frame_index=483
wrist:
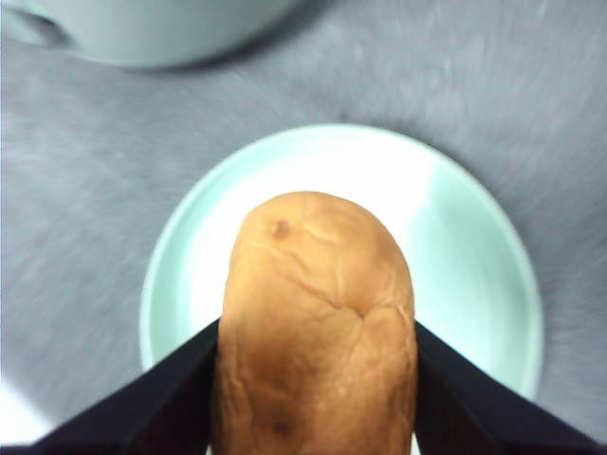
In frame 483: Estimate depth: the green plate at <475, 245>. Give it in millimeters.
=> ~224mm.
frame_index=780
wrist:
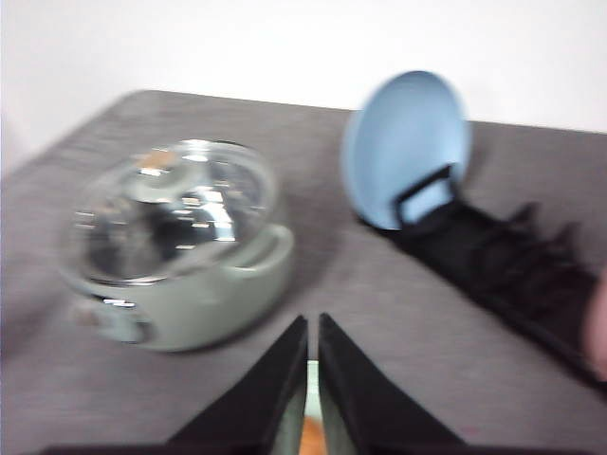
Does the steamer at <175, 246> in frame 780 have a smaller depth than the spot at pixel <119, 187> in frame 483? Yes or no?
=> No.
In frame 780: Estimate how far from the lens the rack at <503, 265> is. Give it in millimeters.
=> ~500mm.
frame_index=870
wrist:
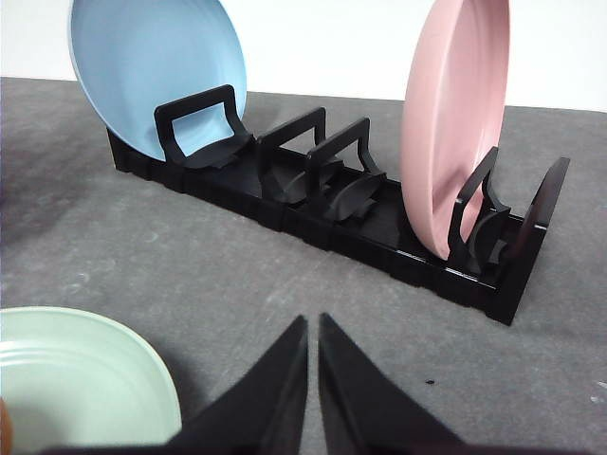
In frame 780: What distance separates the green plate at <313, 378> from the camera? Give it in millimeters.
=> ~112mm.
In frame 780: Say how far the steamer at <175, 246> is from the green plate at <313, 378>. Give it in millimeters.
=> ~502mm.
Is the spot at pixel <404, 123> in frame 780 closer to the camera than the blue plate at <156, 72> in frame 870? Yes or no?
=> No.
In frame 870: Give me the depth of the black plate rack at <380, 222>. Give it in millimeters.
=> ~380mm.
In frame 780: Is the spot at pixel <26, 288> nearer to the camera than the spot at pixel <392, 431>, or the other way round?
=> The spot at pixel <392, 431>.
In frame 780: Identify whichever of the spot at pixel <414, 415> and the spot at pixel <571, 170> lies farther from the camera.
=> The spot at pixel <571, 170>.
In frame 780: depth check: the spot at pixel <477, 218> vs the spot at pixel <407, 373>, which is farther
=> The spot at pixel <477, 218>.
